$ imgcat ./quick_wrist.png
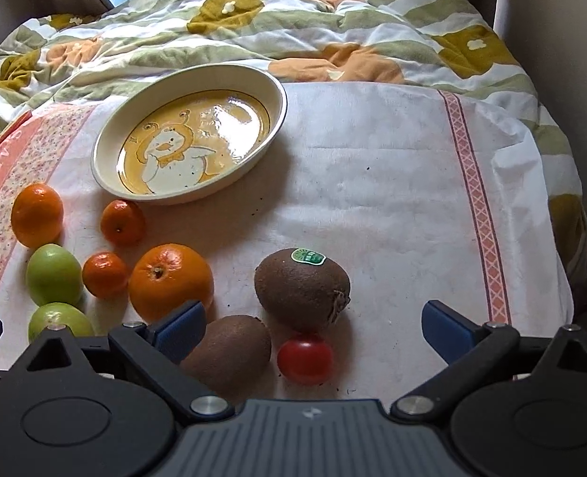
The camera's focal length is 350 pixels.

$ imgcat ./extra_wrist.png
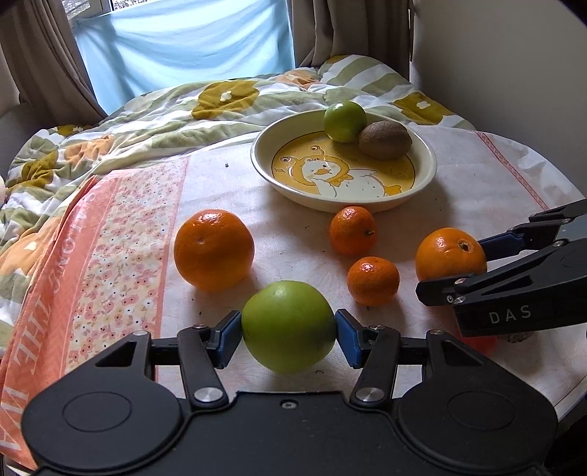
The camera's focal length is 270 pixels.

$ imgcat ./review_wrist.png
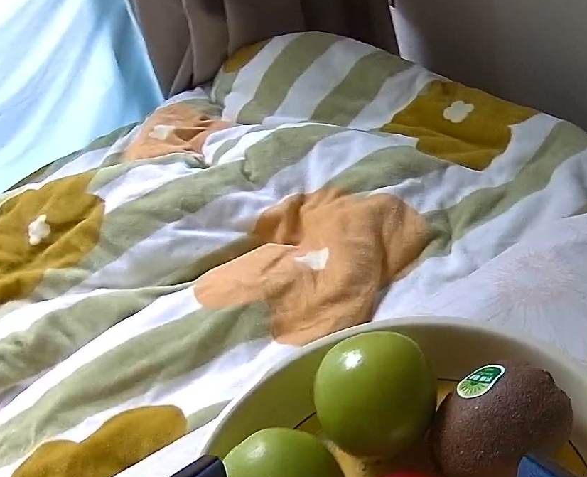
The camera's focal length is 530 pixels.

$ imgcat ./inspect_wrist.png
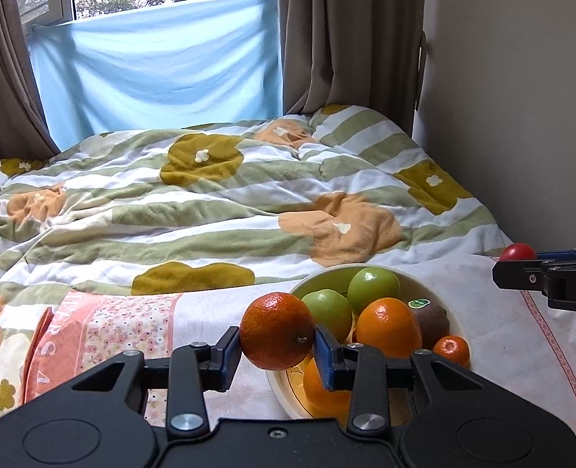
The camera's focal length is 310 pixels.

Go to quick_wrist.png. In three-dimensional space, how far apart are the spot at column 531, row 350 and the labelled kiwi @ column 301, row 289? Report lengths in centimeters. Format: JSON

{"estimate_cm": 13.8}

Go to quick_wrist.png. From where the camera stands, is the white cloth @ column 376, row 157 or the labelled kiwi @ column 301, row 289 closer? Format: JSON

{"estimate": "labelled kiwi"}

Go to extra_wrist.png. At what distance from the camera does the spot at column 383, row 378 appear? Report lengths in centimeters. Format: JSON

{"estimate_cm": 6.9}

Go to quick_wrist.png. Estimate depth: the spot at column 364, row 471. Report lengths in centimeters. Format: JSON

{"estimate_cm": 4.3}

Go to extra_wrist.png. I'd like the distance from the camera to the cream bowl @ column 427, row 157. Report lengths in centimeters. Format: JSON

{"estimate_cm": 25.7}

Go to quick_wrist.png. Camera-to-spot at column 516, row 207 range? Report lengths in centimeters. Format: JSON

{"estimate_cm": 24.5}

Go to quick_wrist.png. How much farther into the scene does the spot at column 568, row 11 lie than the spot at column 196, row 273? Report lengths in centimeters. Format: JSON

{"estimate_cm": 34.6}

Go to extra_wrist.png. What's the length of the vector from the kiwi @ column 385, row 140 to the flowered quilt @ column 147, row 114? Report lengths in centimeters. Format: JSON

{"estimate_cm": 109.1}

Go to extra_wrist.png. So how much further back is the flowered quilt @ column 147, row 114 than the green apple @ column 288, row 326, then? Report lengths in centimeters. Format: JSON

{"estimate_cm": 81.9}

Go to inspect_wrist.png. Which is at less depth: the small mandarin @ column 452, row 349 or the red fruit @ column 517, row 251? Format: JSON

{"estimate": "red fruit"}

